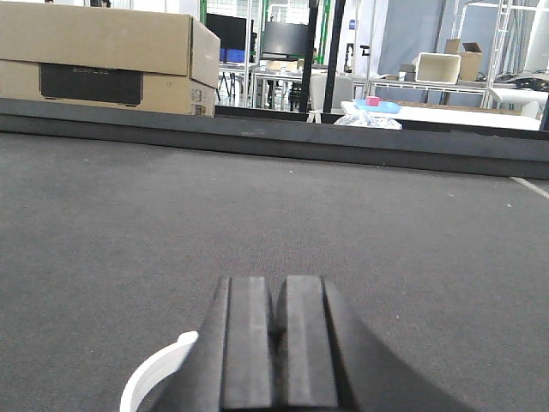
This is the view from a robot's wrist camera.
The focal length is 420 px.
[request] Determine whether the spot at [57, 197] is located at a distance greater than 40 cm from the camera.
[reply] Yes.
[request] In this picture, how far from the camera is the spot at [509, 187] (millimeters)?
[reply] 862 mm.
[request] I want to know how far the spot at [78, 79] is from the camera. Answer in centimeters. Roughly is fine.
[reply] 98 cm.
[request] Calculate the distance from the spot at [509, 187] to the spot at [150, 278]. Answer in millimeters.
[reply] 732 mm.
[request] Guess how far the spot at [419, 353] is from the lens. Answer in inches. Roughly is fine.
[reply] 14 in.
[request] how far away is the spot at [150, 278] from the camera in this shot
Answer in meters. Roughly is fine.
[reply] 0.45 m.
